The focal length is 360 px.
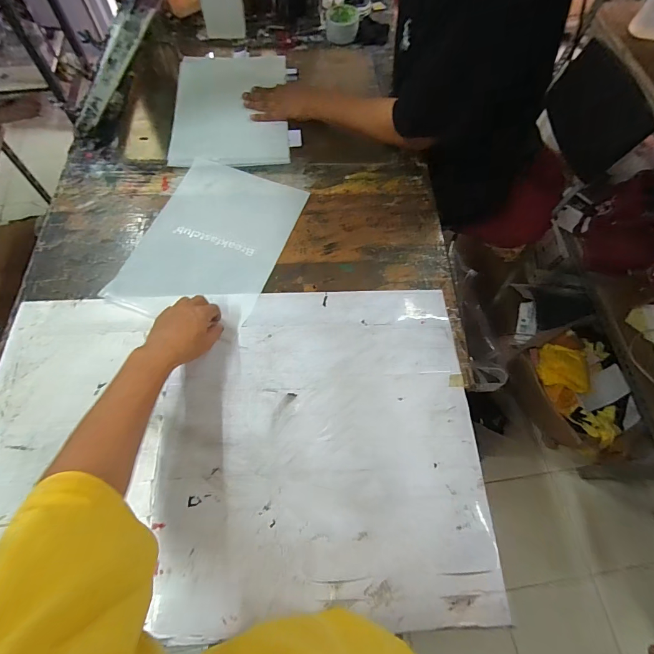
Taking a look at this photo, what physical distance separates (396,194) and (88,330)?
0.618 metres

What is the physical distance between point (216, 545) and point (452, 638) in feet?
3.475

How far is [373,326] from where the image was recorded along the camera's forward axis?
0.594 metres

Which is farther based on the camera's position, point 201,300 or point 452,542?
point 201,300

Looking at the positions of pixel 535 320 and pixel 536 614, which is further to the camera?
pixel 535 320

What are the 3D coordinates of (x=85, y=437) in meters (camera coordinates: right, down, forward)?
(-0.247, 0.113, 0.357)

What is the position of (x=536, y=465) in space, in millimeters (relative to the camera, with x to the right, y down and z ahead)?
(729, 484, 1294)

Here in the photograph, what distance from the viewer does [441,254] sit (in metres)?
0.673

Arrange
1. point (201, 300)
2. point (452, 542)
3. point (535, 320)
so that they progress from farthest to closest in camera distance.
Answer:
point (535, 320)
point (201, 300)
point (452, 542)

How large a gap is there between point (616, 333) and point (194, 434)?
1198 millimetres

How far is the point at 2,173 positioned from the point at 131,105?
124.4cm

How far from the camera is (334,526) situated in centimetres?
47.2

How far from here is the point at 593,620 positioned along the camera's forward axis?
3.677 ft

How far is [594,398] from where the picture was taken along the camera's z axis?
1.291 meters

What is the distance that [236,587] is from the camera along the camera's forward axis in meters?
0.438

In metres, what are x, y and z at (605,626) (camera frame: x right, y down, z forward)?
(0.819, 0.885, 1.105)

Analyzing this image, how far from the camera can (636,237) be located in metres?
1.054

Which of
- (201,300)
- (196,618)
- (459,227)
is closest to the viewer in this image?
(196,618)

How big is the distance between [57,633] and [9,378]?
0.490 metres

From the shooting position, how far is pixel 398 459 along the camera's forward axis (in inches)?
20.03

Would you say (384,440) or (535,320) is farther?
(535,320)

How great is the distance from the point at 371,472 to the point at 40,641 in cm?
38.5

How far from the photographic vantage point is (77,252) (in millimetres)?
640
